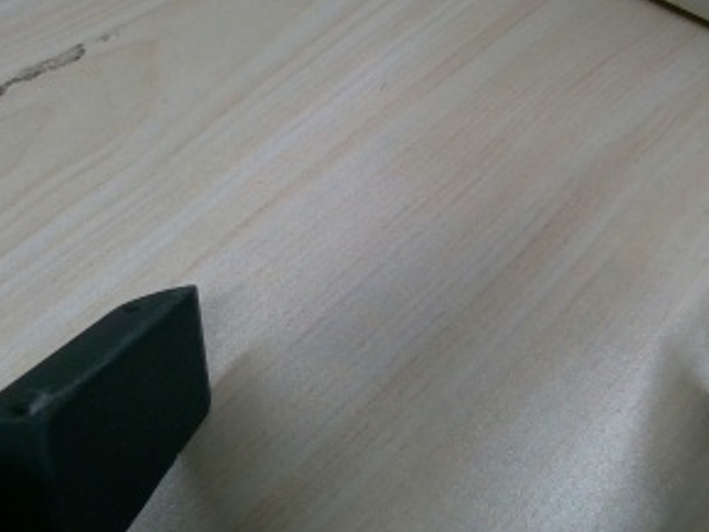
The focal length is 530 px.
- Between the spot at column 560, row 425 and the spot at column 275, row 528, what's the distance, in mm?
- roughly 53 millimeters
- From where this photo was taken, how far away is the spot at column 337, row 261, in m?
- Close to 0.114 meters.
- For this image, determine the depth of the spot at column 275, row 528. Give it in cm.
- Roughly 9.3 centimeters from the viewpoint.
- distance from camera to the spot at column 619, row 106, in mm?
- The camera is 125 millimeters from the spot at column 619, row 106.
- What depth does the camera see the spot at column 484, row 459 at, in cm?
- Depth: 9.3 centimeters.
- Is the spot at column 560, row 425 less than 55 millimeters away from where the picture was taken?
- no
